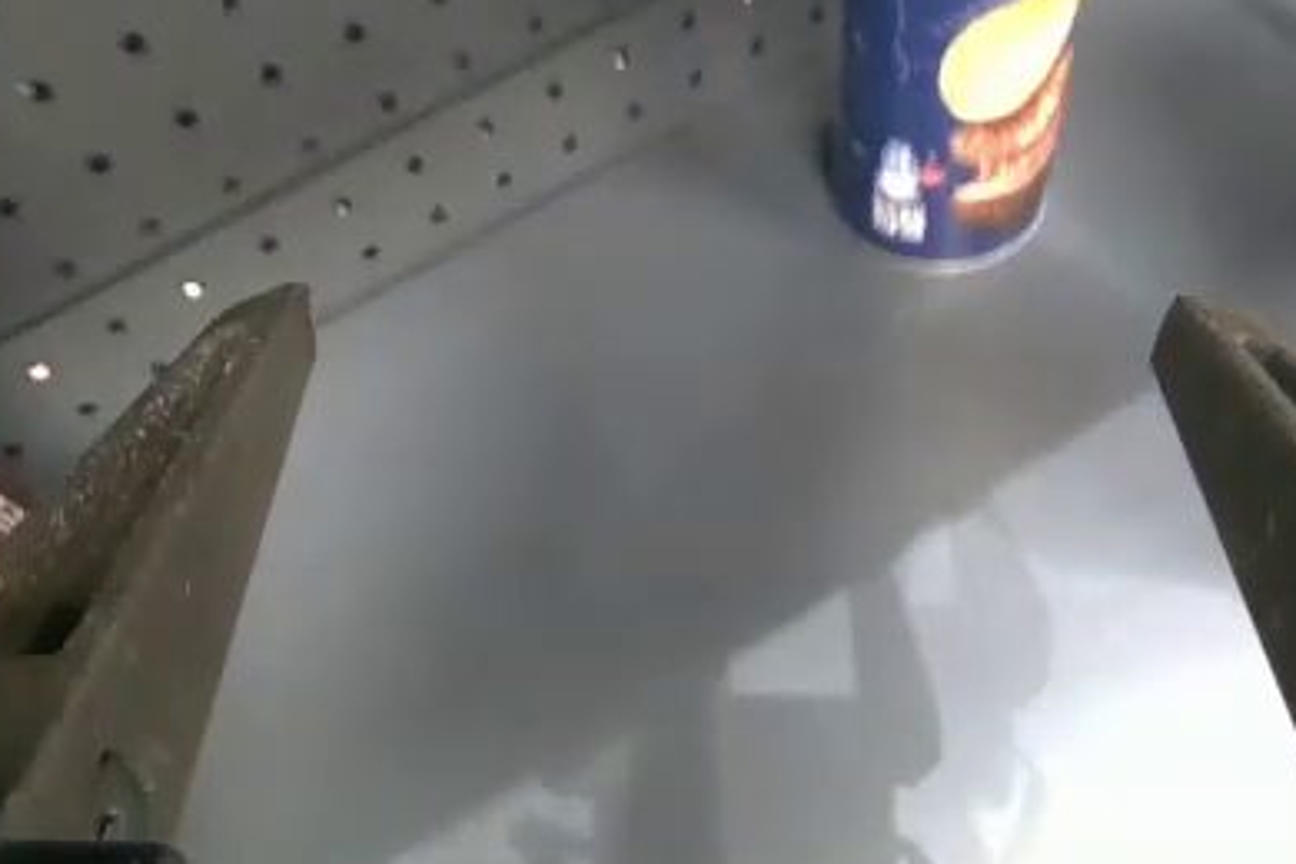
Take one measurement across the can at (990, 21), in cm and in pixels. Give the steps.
Real span: about 5.2 cm
Edges: (845, 15), (1071, 25)
Apparent span = sqrt((1071 - 845)^2 + (25 - 15)^2) = 226 px
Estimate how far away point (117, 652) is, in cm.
8.0
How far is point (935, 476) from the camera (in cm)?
29.9
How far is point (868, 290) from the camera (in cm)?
33.3
